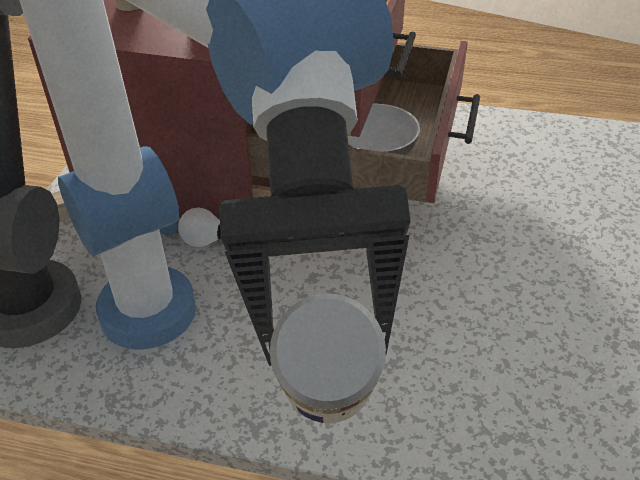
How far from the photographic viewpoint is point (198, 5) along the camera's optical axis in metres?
0.524

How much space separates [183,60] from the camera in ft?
3.002

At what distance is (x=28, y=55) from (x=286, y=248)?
2930 millimetres

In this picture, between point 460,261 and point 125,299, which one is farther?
point 460,261

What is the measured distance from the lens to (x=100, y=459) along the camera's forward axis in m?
1.588

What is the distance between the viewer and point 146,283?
876mm

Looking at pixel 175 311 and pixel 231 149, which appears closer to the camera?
pixel 175 311

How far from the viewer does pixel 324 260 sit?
3.401 ft

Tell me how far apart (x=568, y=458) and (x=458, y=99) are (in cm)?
55.8

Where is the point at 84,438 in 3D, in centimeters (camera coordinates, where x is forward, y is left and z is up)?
(162.8, 54.4, -45.8)

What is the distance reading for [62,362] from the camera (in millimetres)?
903

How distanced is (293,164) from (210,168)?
0.575 m

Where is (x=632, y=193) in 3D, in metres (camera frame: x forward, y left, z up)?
(1.144, -0.507, 0.075)

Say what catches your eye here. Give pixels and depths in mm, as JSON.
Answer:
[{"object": "bulb", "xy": [199, 227], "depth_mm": 1022}]

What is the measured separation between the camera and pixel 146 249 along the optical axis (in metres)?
0.847

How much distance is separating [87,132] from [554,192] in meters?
0.751

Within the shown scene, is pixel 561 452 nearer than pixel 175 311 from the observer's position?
Yes

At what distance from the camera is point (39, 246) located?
2.849ft
